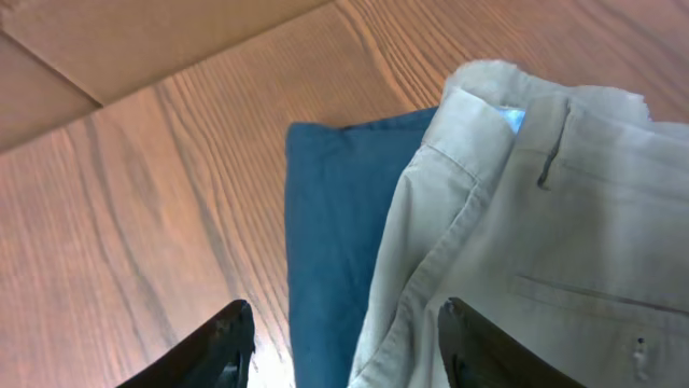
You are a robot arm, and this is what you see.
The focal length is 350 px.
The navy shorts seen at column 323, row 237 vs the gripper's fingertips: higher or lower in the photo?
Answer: Higher.
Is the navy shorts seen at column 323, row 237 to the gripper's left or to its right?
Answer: Left.
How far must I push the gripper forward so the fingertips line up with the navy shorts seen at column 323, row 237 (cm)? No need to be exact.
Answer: 16 centimeters.
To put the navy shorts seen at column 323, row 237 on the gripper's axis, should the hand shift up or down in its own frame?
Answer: Down.
